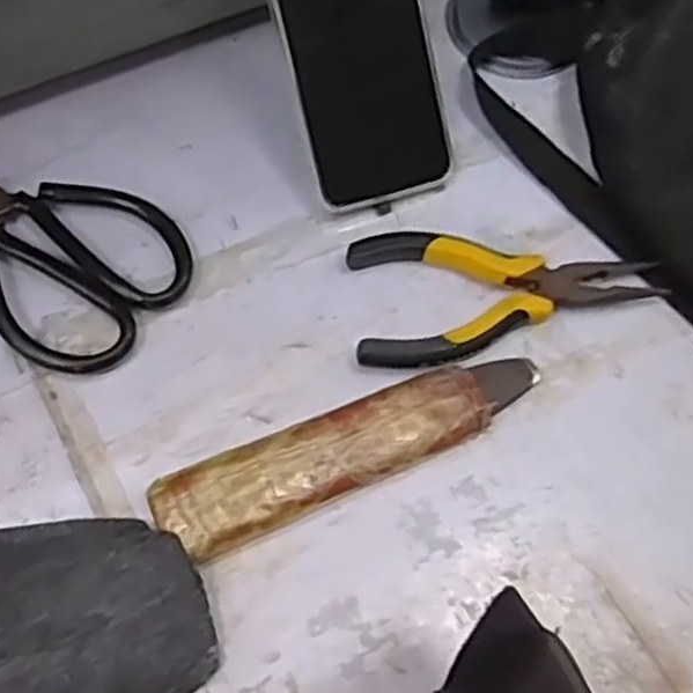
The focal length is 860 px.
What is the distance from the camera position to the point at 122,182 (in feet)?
1.48

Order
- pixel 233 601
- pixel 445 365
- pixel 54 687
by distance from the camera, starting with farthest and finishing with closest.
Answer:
1. pixel 445 365
2. pixel 233 601
3. pixel 54 687

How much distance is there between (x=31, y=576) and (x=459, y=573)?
187 mm

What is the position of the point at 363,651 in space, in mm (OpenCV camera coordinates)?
(7, 132, 367)

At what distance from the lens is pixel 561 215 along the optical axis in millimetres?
471

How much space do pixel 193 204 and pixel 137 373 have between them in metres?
0.10

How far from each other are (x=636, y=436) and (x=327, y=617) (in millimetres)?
173

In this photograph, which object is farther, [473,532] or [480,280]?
[480,280]

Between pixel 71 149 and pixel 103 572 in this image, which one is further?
pixel 71 149

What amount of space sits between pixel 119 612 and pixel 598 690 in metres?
0.21

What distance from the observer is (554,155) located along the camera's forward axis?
0.48 meters

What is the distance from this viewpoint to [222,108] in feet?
1.57

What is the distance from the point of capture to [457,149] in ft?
1.58

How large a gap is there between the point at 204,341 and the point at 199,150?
114mm

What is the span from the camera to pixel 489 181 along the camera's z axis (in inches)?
18.72

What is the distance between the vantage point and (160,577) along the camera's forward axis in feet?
1.19

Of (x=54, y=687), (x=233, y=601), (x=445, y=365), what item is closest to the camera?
(x=54, y=687)

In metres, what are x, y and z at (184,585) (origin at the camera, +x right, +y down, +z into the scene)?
(-0.069, 0.102, 0.359)

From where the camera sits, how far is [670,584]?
0.40 meters

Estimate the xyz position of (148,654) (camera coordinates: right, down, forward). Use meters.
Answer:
(-0.082, 0.127, 0.345)

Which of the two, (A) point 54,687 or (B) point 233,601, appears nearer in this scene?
(A) point 54,687

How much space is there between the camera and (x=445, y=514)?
39.7 centimetres

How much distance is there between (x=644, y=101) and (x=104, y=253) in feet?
0.93
